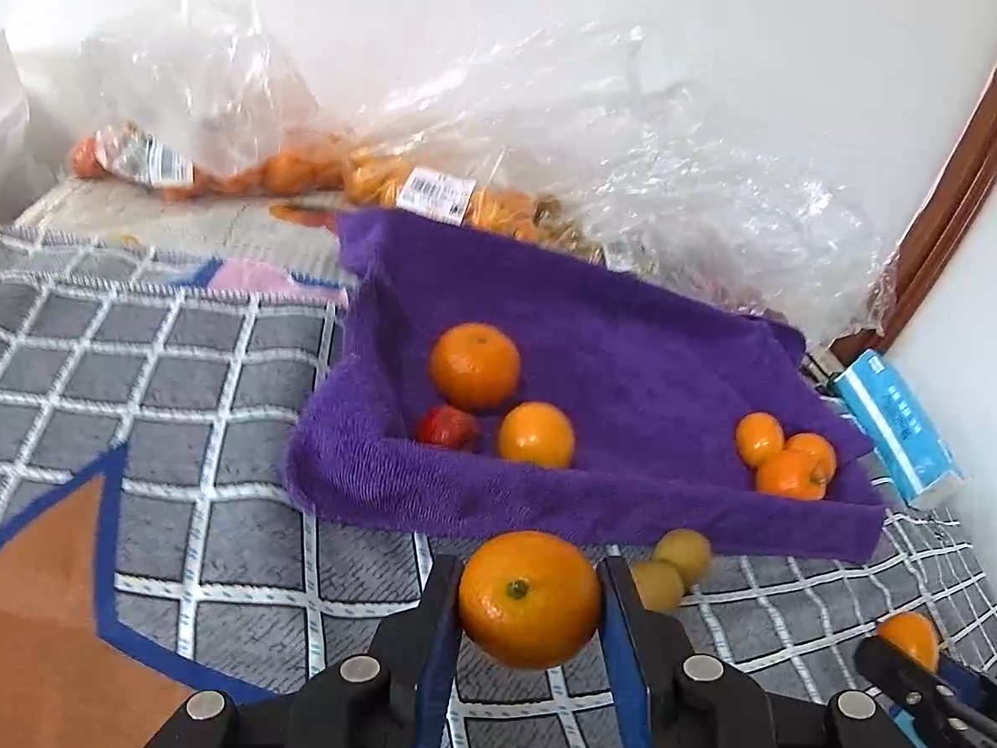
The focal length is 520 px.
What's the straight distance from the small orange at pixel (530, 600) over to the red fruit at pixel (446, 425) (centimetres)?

11.4

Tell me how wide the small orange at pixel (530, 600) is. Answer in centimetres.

2.9

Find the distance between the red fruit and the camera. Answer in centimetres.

20.0

